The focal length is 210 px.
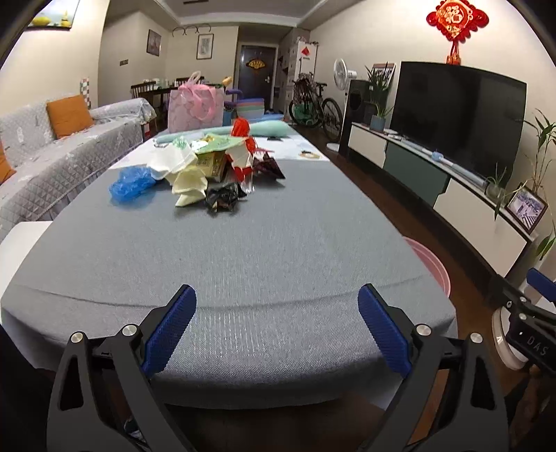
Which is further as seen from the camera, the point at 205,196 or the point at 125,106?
the point at 125,106

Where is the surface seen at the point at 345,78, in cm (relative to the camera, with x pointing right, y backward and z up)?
(72.8, -183.5, 160.9)

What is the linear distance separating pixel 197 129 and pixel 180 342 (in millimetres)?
772

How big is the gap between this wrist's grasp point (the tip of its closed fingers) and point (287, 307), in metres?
0.06

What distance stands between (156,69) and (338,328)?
5.03 m

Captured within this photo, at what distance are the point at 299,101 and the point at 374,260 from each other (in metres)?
3.68

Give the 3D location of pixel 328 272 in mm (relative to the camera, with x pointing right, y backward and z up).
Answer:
(52, -216, -48)

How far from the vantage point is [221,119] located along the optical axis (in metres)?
0.73

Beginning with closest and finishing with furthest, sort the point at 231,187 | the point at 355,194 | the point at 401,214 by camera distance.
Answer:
the point at 231,187 < the point at 355,194 < the point at 401,214

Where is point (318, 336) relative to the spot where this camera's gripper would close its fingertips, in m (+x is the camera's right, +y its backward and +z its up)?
(0.032, -0.024, -0.054)

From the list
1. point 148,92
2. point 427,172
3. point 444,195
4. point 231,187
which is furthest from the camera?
point 148,92

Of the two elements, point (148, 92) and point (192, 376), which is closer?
point (192, 376)

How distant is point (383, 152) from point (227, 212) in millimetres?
1504

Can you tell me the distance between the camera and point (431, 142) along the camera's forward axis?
43.23 inches

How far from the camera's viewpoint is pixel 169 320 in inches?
2.99

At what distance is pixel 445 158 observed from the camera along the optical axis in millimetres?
990

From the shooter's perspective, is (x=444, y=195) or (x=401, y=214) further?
(x=401, y=214)

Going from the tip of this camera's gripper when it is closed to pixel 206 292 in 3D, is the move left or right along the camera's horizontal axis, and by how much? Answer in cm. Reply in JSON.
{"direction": "left", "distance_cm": 6.4}

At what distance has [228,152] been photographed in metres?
0.35

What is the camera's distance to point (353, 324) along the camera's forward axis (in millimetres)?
164

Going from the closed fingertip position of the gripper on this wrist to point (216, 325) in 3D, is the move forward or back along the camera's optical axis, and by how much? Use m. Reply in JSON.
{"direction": "forward", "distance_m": 0.023}

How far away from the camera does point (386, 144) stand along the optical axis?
1350 mm

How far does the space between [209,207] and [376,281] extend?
0.23 meters

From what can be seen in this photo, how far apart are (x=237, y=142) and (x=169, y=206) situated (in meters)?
0.17

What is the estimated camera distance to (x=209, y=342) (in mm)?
140

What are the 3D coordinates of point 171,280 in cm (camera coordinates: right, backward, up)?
(-10.3, -18.3, -5.2)

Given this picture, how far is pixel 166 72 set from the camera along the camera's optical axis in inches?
135.81
